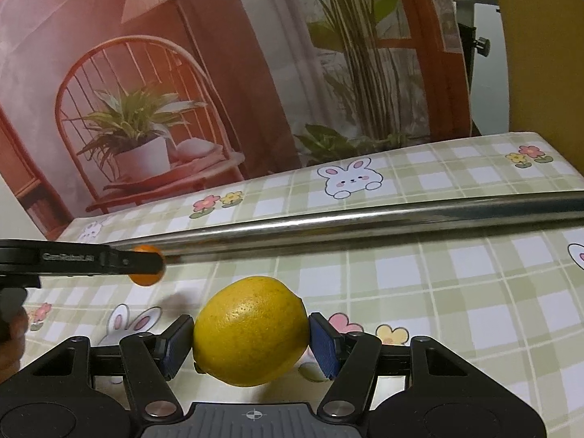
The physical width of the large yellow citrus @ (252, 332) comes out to 4.8 cm.
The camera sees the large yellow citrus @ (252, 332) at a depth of 12.2 cm.
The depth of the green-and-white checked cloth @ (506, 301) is 16.3 cm.
